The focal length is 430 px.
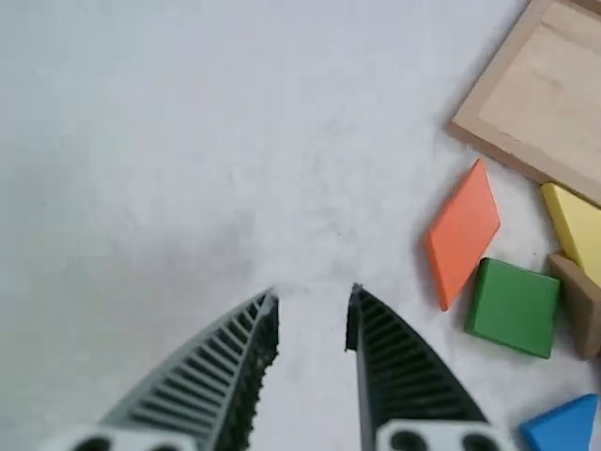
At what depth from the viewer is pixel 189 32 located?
0.762 ft

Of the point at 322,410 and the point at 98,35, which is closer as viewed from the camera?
the point at 322,410

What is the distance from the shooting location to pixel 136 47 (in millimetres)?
231

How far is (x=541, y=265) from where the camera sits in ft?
0.677

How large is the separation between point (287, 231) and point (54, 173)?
0.118 metres

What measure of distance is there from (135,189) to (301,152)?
0.274 feet

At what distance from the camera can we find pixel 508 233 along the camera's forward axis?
8.20 inches

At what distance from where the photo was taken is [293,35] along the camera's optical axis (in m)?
0.230

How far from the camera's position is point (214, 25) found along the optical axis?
0.233 m

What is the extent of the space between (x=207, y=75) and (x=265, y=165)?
5.8cm

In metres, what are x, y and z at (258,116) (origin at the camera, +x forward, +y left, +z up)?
(0.217, 0.016, 0.053)

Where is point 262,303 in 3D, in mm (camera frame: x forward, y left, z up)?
(127, 8, -25)

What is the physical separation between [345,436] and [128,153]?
169 millimetres

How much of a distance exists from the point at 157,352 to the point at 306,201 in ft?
0.331

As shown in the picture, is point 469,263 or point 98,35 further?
point 98,35

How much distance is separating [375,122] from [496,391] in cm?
14.0

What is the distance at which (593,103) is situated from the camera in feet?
0.697

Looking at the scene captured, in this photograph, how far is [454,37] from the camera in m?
0.223

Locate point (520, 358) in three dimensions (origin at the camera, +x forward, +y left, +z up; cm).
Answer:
(20.0, -10.8, -6.5)

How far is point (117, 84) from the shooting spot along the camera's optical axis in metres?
0.224
